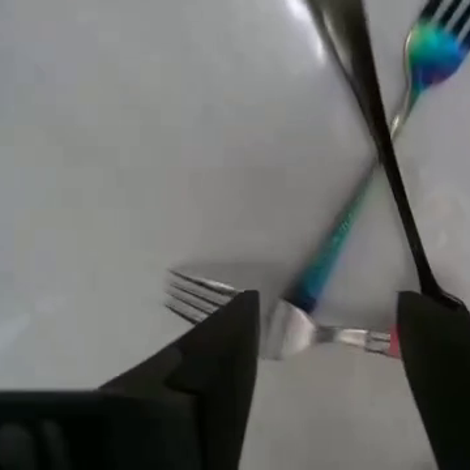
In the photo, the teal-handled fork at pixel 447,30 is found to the right of the gripper.
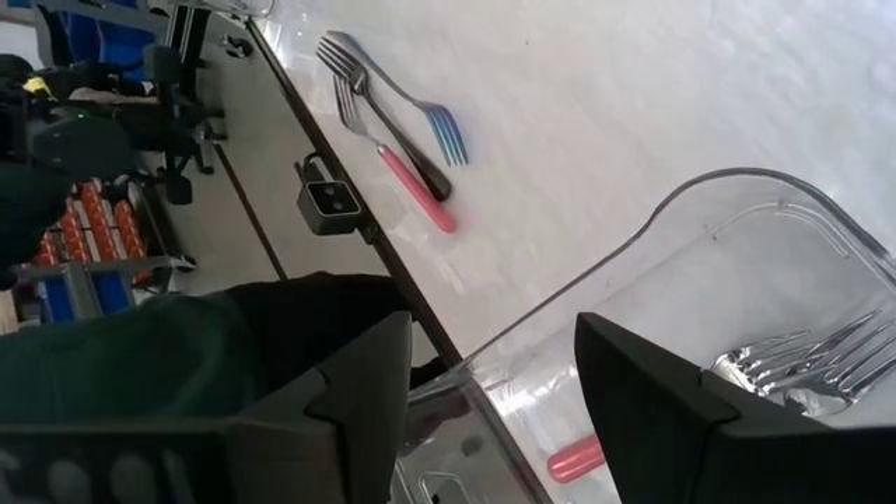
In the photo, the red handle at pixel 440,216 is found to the left of the gripper.
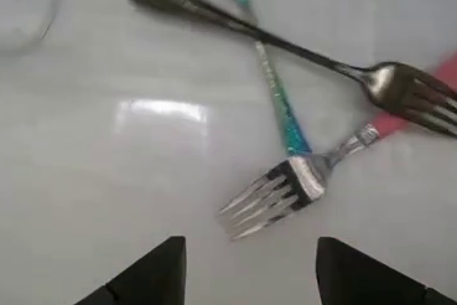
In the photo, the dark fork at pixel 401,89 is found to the right of the gripper.
